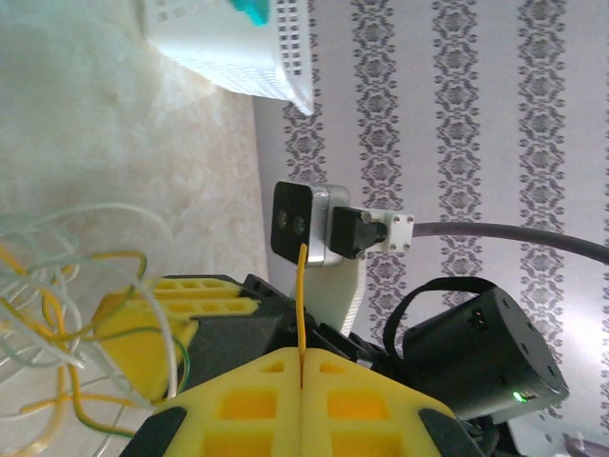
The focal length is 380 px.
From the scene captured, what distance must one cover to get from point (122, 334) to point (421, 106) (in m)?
0.63

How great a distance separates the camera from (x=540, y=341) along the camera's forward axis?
0.21m

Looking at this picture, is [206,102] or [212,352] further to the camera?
[206,102]

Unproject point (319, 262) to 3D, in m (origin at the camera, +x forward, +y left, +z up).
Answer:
(0.178, -0.010, -0.015)

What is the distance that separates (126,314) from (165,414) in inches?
3.43

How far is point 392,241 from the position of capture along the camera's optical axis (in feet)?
0.59

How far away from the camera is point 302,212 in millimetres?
179

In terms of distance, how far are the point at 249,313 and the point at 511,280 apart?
648mm

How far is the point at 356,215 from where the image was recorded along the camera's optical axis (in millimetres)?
167

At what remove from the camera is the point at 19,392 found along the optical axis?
157 mm

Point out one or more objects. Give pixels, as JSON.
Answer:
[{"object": "cables", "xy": [167, 335]}, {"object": "single yellow strand", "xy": [300, 296]}]

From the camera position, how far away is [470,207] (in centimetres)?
65.5

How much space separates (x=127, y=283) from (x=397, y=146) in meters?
0.54

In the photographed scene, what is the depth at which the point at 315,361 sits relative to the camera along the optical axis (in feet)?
0.27

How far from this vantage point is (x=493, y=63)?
61.9cm

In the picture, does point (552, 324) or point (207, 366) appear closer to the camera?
point (207, 366)

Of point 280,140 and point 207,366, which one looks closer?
point 207,366

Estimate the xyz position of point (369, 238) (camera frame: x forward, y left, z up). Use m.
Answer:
(0.172, -0.033, -0.003)
